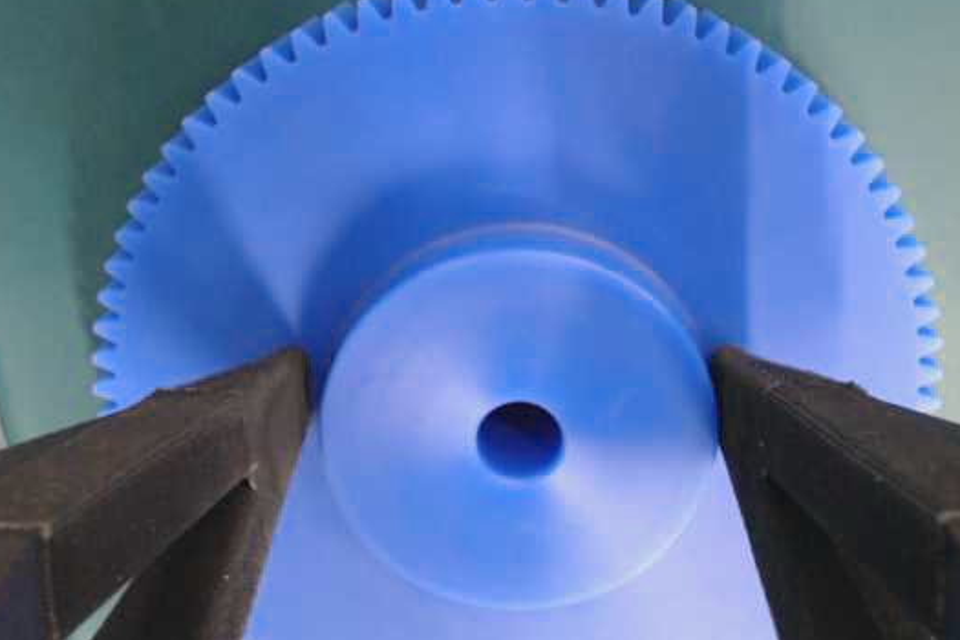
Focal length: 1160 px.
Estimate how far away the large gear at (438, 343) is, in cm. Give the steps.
Physical size ≈ 12.7 cm
Opposite edges: (99, 348), (938, 337)
Size in the image = √((938 - 99)² + (348 - 337)²) = 839 px
Depth = focal length · physical size / size in the image = 1160 · 12.7 / 839 = 17.6 cm
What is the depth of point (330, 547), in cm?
18.4
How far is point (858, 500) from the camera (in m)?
0.106
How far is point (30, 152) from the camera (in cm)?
17.7
